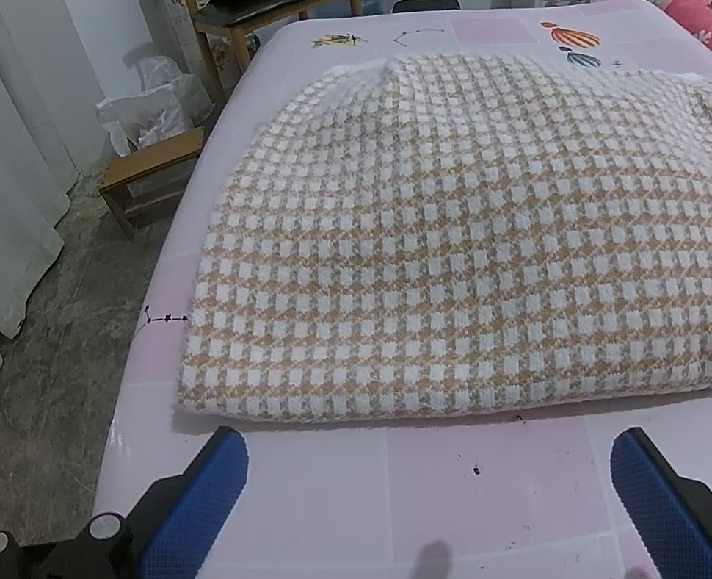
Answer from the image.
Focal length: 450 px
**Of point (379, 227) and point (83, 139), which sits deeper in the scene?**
Given point (379, 227) and point (83, 139), the farther one from the lens is point (83, 139).

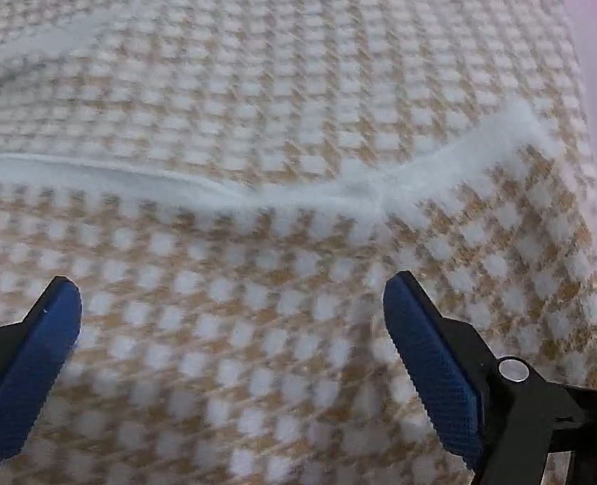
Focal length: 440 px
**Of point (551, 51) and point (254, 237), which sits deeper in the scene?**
Given point (551, 51) and point (254, 237), the farther one from the lens is point (551, 51).

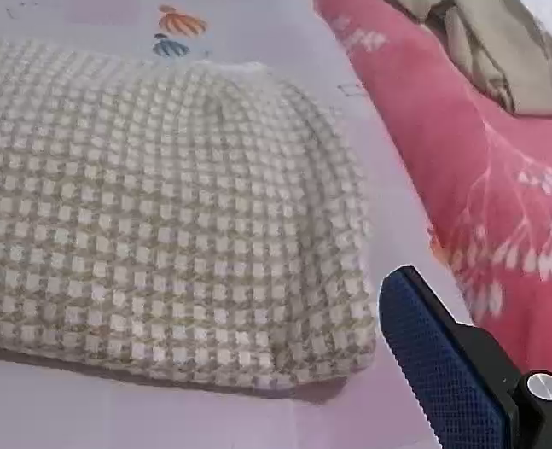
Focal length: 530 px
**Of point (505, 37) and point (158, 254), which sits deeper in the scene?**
Given point (505, 37) and point (158, 254), the farther one from the lens is point (505, 37).

